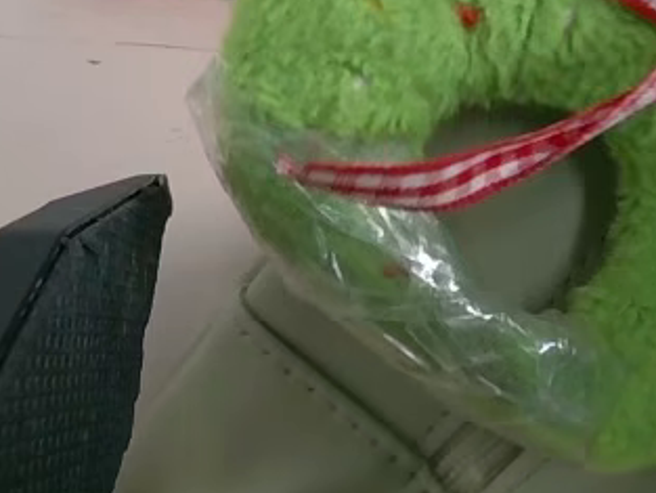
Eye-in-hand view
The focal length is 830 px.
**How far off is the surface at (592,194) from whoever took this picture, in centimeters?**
10.2 cm from the camera.

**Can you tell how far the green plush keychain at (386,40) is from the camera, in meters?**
It's roughly 0.094 m from the lens.

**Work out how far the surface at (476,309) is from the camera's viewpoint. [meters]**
Its depth is about 0.091 m.

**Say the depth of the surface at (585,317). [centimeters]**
Close to 9.4 cm.

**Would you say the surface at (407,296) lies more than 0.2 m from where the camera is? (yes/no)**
No.

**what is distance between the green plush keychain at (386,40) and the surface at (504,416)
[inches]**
roughly 1.7 in

